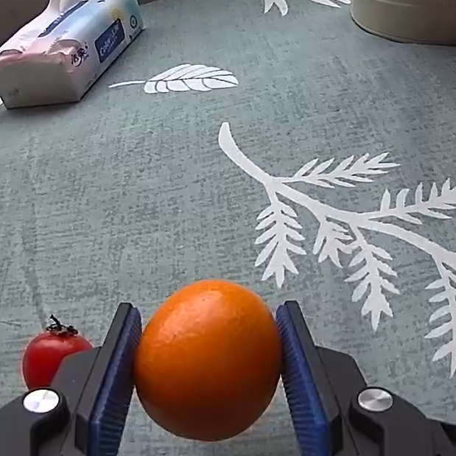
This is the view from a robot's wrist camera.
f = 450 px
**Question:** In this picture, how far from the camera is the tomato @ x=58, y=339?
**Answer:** The tomato @ x=58, y=339 appears at a camera distance of 5.9 inches.

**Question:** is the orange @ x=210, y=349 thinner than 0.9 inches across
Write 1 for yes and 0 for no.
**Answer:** 0

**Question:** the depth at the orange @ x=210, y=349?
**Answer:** The camera's distance to the orange @ x=210, y=349 comes out to 3.8 inches.

